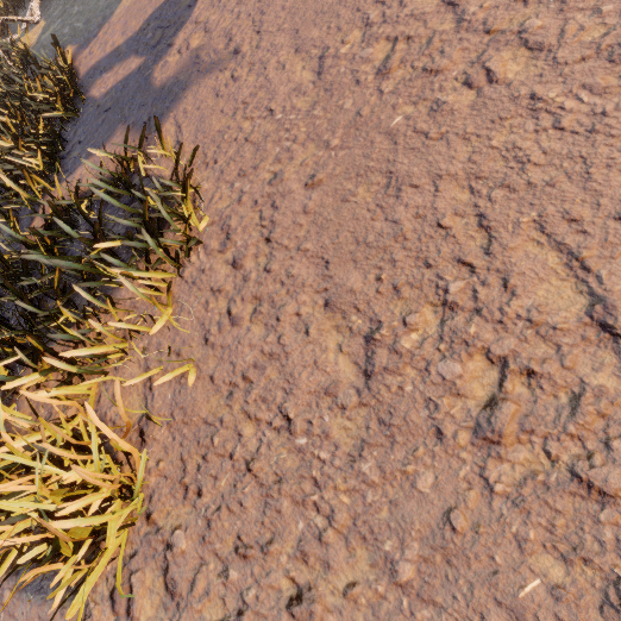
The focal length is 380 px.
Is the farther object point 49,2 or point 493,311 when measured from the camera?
point 49,2

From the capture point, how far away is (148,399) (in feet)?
16.2

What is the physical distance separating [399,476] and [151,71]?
1005 cm

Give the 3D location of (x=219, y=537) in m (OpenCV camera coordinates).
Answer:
(-0.90, 2.25, 3.81)

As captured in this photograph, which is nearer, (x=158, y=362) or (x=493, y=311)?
(x=493, y=311)

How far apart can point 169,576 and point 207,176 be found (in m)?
5.52

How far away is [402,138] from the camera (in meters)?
4.80

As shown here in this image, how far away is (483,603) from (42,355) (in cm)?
622

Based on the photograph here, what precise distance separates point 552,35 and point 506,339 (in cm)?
377

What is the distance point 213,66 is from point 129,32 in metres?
4.82

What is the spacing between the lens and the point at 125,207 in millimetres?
6489

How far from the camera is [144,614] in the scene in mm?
3885

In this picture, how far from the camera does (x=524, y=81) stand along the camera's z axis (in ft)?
14.1

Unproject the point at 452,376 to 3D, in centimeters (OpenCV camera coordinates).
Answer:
(130, 60, 343)

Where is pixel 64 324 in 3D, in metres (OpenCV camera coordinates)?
(-4.08, 0.23, 6.49)

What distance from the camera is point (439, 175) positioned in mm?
4334

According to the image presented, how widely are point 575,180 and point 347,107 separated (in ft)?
10.6

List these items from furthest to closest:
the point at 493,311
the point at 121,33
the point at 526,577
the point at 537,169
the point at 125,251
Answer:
the point at 121,33 → the point at 125,251 → the point at 537,169 → the point at 493,311 → the point at 526,577

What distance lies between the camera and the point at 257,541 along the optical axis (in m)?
3.62

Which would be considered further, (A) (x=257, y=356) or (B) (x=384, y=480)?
(A) (x=257, y=356)

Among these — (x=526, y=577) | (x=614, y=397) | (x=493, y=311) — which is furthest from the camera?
(x=493, y=311)

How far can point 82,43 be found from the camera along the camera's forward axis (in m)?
11.9

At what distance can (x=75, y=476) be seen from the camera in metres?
4.12
